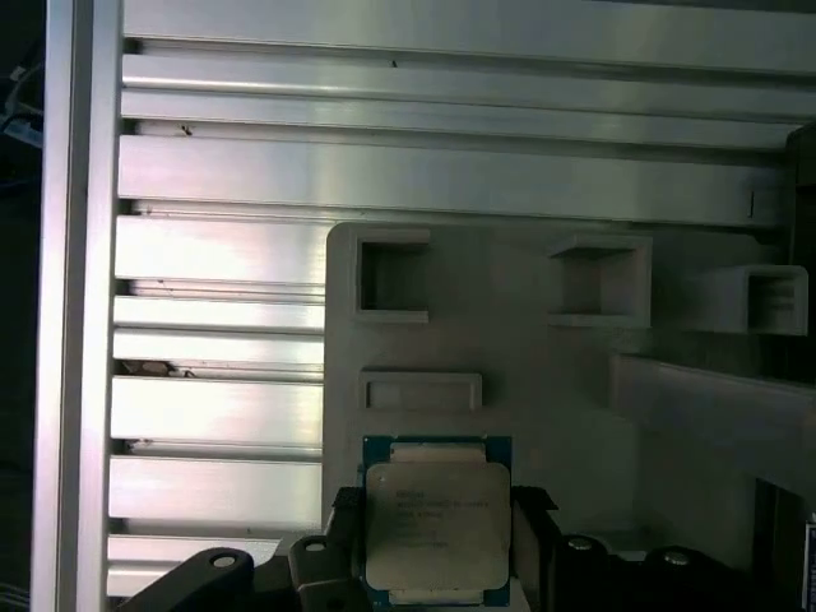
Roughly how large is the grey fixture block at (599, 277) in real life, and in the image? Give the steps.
Physical size ~ 3.8 cm
Edges: (599, 235), (599, 325)
Size in pixels = 325 - 235 = 90 px
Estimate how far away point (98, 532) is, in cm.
24.9
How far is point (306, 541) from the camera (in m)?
0.116
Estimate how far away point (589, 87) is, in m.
0.253
